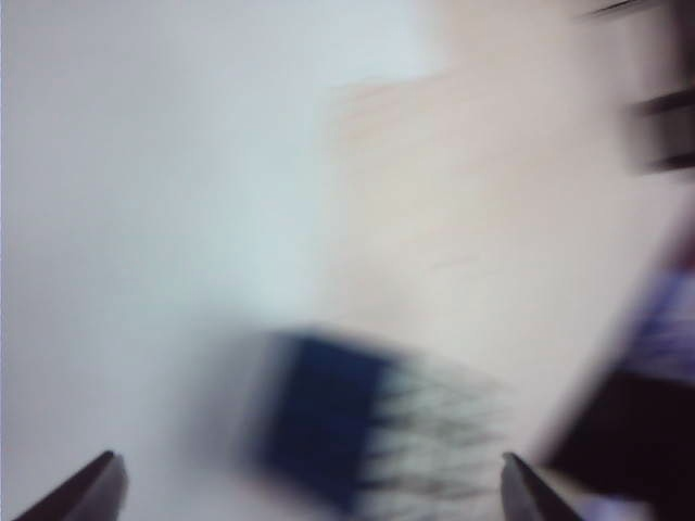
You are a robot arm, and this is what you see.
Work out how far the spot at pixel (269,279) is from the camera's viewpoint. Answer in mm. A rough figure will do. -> Approximately 181 mm.
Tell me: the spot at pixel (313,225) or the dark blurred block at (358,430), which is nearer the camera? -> The dark blurred block at (358,430).
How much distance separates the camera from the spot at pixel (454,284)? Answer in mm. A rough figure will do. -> Approximately 259 mm.
